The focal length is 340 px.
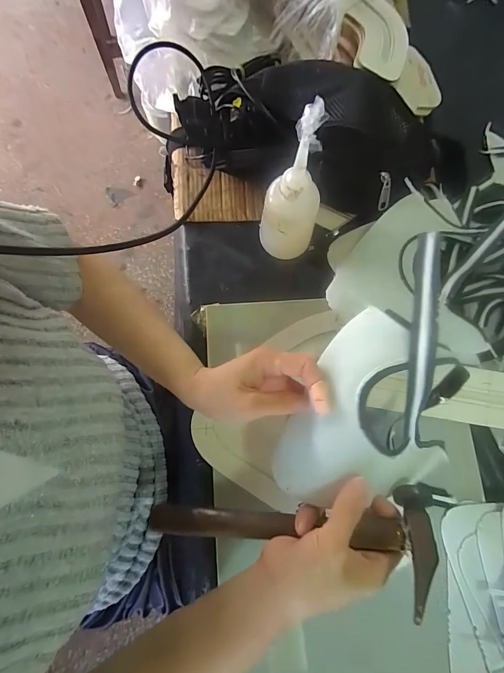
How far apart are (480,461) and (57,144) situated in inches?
64.04

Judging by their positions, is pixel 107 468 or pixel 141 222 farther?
pixel 141 222

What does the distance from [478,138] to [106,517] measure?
650 millimetres

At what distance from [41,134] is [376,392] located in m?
1.596

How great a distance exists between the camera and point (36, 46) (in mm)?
1405

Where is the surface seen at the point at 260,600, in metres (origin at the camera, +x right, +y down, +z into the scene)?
(0.006, 0.193, 0.246)

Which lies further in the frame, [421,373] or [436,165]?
[436,165]

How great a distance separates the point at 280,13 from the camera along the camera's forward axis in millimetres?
461

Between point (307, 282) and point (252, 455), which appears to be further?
point (307, 282)

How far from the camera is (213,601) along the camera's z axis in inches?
10.71

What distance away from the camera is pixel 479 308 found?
1.369 ft

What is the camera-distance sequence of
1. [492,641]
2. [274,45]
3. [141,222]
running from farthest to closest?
[141,222] → [274,45] → [492,641]

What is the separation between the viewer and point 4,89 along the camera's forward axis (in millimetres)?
1359

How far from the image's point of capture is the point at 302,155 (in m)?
0.293

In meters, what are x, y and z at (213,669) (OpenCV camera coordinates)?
(-0.028, 0.237, 0.240)

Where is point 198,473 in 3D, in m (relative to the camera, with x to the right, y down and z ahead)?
(-0.064, 0.163, 0.402)

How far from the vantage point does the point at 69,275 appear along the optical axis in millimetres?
320

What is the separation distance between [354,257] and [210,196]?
0.680 ft

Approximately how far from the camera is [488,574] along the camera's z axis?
331 mm

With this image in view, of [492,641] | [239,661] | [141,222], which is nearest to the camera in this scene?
[239,661]

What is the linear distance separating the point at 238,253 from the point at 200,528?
0.311m

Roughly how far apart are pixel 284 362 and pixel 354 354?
5.9 centimetres

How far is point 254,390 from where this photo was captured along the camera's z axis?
11.40 inches
